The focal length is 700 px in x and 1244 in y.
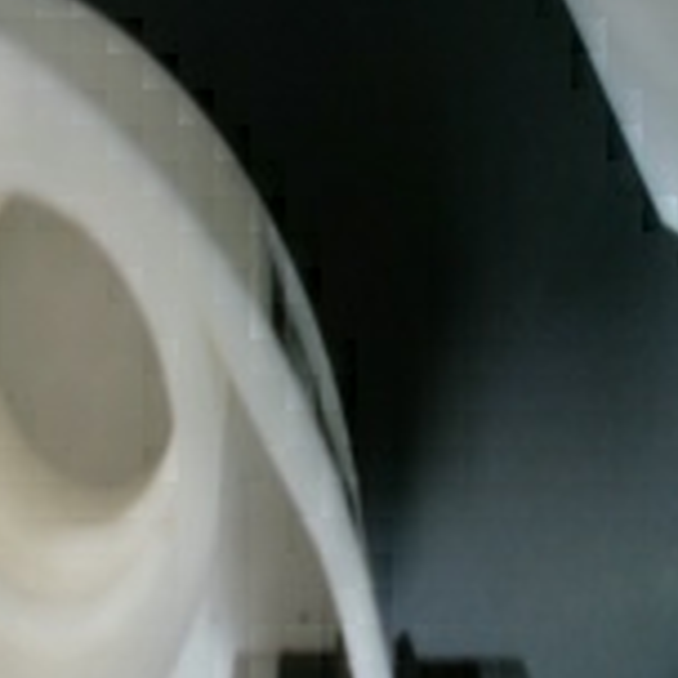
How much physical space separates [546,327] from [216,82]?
1.81 inches

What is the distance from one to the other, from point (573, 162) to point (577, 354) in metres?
0.015

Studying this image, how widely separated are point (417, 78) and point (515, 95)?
0.041ft

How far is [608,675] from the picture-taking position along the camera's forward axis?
103 millimetres

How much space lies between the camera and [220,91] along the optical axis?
8.4 cm

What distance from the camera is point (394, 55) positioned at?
85 millimetres

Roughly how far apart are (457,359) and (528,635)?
26 mm

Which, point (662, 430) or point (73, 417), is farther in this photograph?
point (662, 430)

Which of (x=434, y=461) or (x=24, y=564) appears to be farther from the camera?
(x=434, y=461)

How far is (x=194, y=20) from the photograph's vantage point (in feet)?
0.269

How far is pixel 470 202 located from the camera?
0.293 feet

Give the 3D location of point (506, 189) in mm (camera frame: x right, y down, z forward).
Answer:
(21, -11, 89)

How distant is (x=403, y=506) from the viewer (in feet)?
0.312

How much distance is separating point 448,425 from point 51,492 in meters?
0.049

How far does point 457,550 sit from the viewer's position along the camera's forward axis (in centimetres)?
9.7

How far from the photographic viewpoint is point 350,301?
90mm

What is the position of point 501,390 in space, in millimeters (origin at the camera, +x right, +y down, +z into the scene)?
(22, 4, 94)

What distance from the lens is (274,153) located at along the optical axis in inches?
3.37

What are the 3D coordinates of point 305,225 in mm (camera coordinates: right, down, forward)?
(-4, -8, 87)
